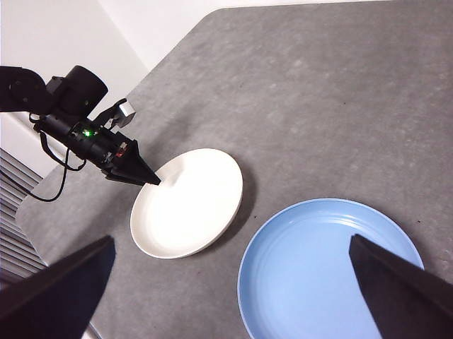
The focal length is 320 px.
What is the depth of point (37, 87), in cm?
41.4
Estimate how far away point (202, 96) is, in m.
0.700
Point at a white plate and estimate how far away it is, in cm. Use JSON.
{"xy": [188, 205], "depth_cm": 51.5}
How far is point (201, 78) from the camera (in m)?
0.746
